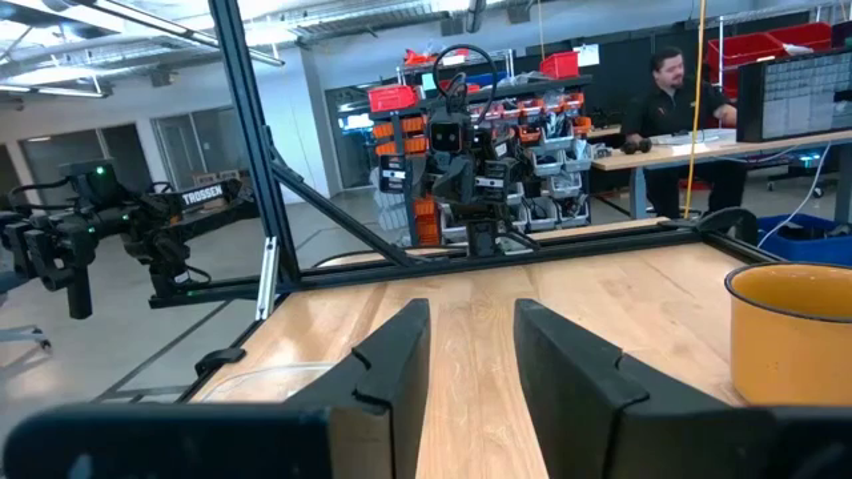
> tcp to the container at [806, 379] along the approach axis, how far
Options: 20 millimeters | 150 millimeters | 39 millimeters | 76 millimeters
150 millimeters
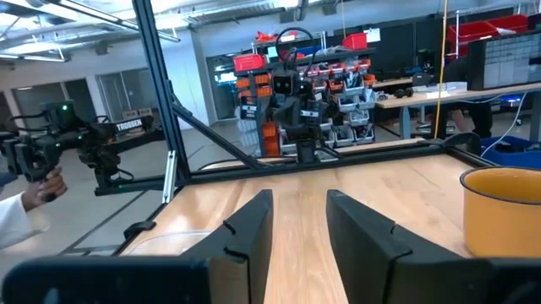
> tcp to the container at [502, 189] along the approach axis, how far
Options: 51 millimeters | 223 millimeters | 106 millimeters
223 millimeters
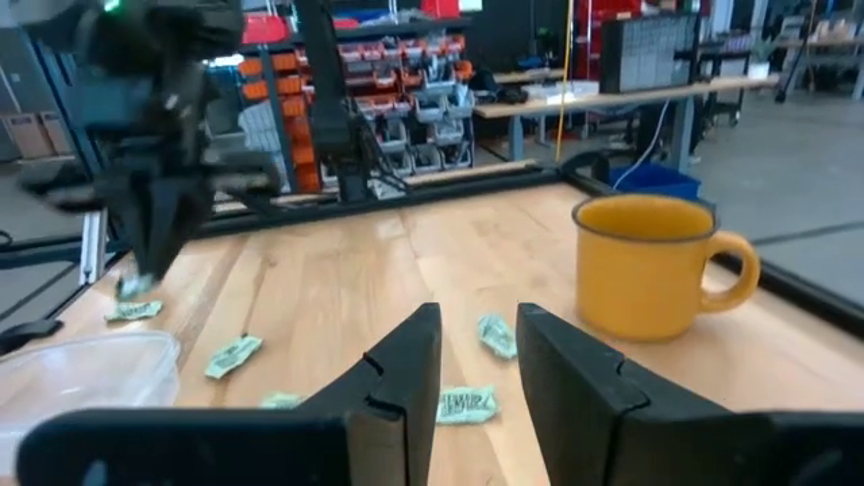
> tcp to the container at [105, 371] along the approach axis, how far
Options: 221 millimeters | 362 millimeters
221 millimeters
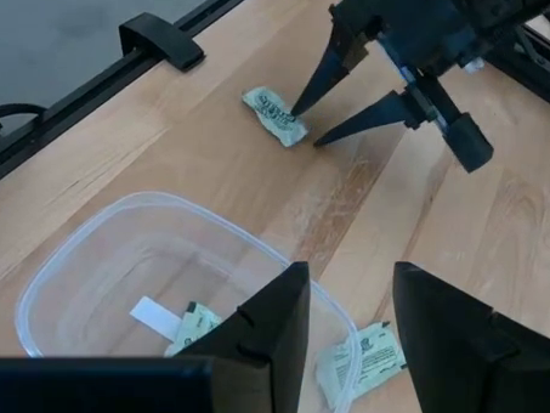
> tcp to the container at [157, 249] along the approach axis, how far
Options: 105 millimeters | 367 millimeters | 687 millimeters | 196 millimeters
105 millimeters
